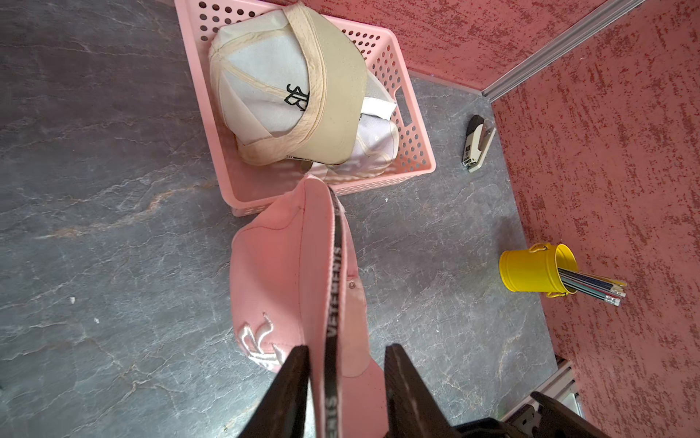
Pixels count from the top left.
- Quick check: fingertips to the pink perforated plastic basket at (x=413, y=144), along the approach axis, how far? Use a full sentence.
- Looking down the gripper's axis, the fingertips are behind the pink perforated plastic basket at (x=413, y=144) by 39.6 cm.
- displacement to the beige-and-white cap at (x=325, y=76), fingertip origin, gripper axes
Use a full sentence.
- Reaching the beige-and-white cap at (x=325, y=76) means the fingers travel 3.3 cm left, 9.8 cm up and 35.9 cm forward.
- Sideways adjustment for the pink perforated plastic basket at (x=413, y=144)? Use a full sentence.
- Laterally, the pink perforated plastic basket at (x=413, y=144) lies away from the gripper tips by 12.1 cm right.
